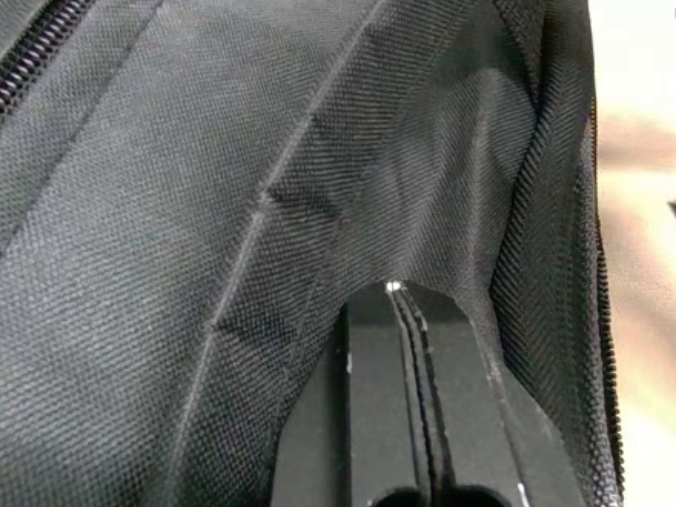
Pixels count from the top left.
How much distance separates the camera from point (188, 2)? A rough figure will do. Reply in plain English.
About 0.10 m from the camera.

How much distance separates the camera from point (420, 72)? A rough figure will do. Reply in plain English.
About 0.11 m from the camera.

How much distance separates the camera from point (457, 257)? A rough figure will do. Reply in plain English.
About 0.11 m from the camera.

